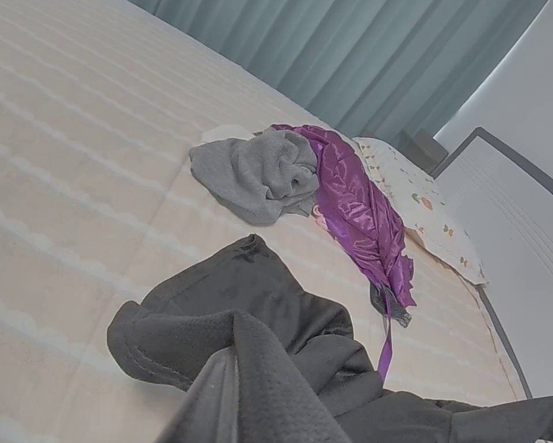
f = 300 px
Query: How far away from the viewer does the point at column 508, row 116 sit?
Result: 114.8 cm
Query: Work out whether the point at column 454, row 368 or the point at column 362, row 140 is the more distant one.
Result: the point at column 362, row 140
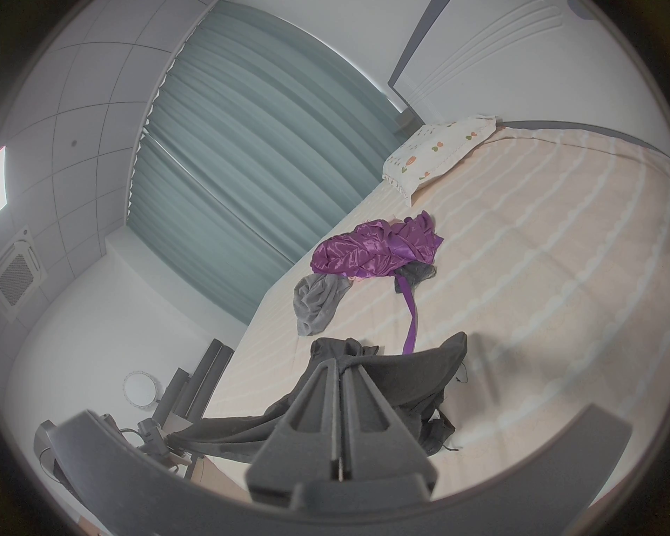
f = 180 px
Query: How far away from the viewer does the point at column 364, row 248 sit?
Result: 47.5 cm
Query: Work out whether the point at column 474, row 258 or the point at column 345, row 251 is the more distant one.
Result: the point at column 345, row 251
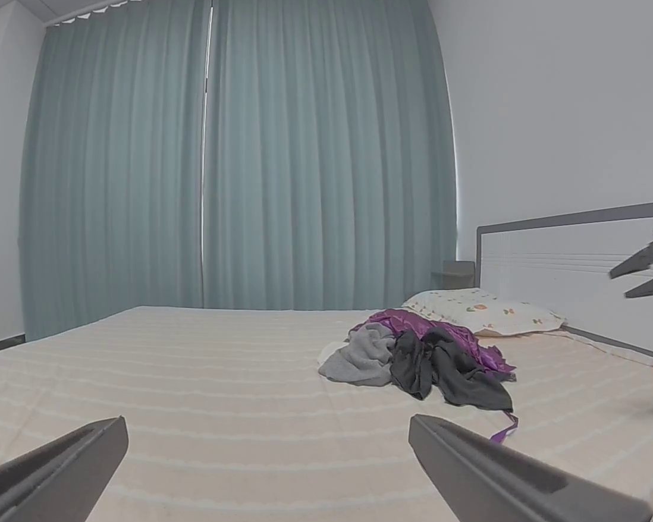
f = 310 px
Query: How far away from the viewer does the point at column 114, row 78 sit?
Result: 177.2 cm
Query: Work out whether the point at column 506, row 39 or the point at column 227, row 28 is the more distant one.
Result: the point at column 227, row 28
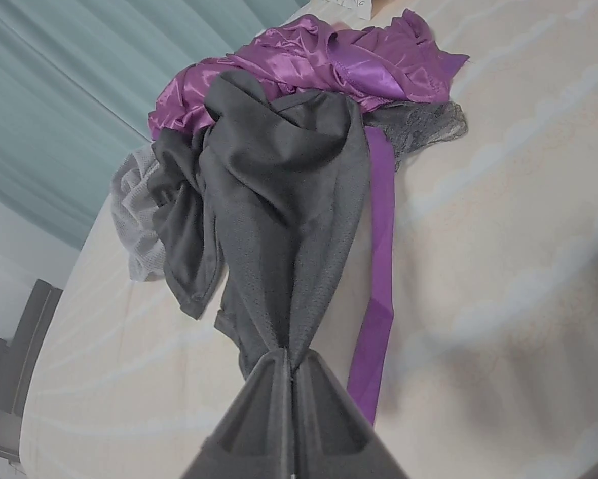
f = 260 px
Query: How far away from the viewer does the point at column 65, row 237 sit?
Result: 199.5 cm
Query: Work out whether the point at column 395, row 181 or the point at column 384, row 54 is the more distant one.
Result: the point at column 384, row 54
